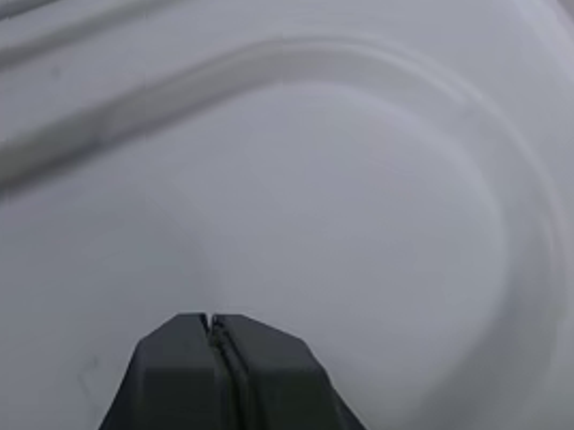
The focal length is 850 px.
how far away is the spot at (403, 274) from the spot at (16, 401)
Answer in centimetres. Leave out the unit. 5.0
the depth at the spot at (138, 137)? Answer in centimetres. Leave out the unit. 10.4
Verify: the spot at (395, 384) has smaller depth from the camera than the spot at (210, 398). Write 1 for yes and 0 for no. 0
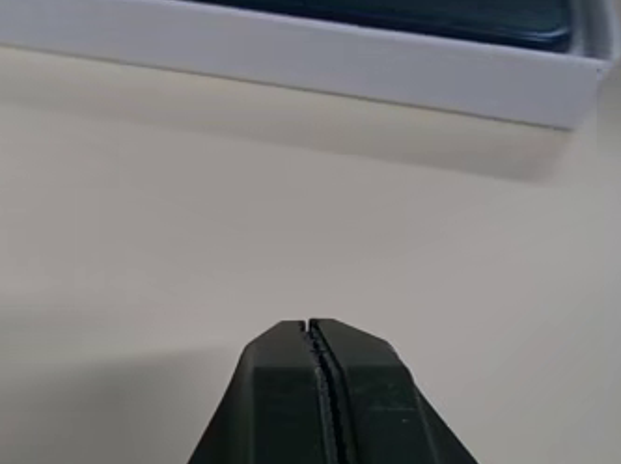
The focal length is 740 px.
how far away is the spot at (178, 69) from the spot at (448, 125)
Answer in centimetres. Leave out the unit. 6.8
the depth at the spot at (351, 95)? Answer in centimetres. Leave out the unit. 18.5
Verify: the spot at (276, 461) has smaller depth from the camera than the spot at (92, 125). Write 1 for yes and 0 for no. 1
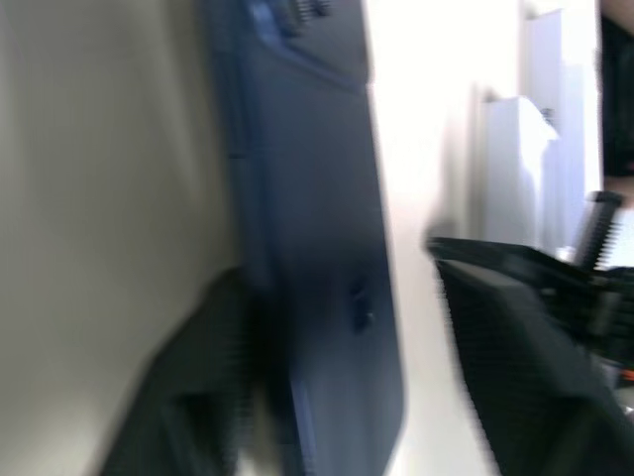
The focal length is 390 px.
how far away is the spot at (570, 93) from the spot at (473, 161)
Answer in centimetres. Leave out the unit. 16.8
the depth at the spot at (456, 343)? Answer in centimetres. Leave out the unit. 8.9
Verify: the spot at (473, 161) has smaller depth from the camera than the spot at (570, 93). Write 1 for yes and 0 for no. 1
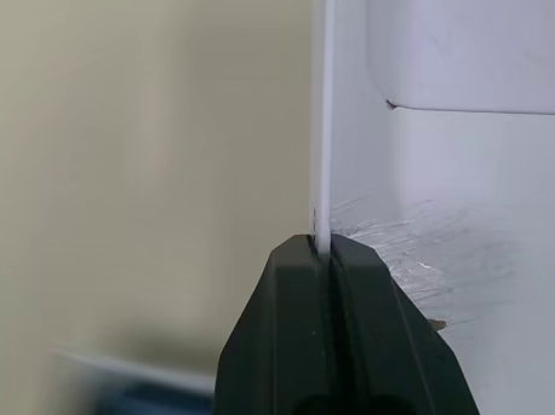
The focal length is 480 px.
how far away is the spot at (364, 59) from the spot at (429, 99)
Answer in centimetres. Leave out the unit. 1.9
the depth at the spot at (331, 276)? Answer in centimetres. Leave out the unit. 7.9
Verify: the spot at (331, 270) has smaller depth from the camera than the spot at (422, 116). Write 1 for yes and 0 for no. 1
